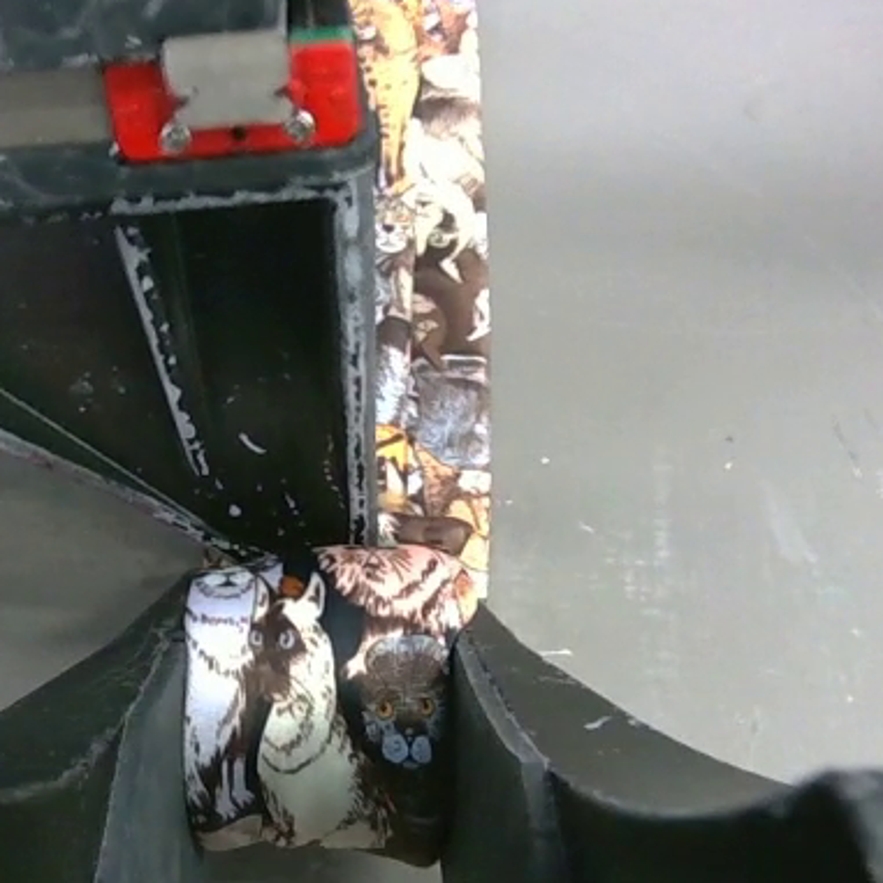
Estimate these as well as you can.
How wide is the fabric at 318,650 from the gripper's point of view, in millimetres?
About 27 mm, judging by the image.
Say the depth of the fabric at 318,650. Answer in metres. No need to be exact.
Its depth is about 0.11 m.
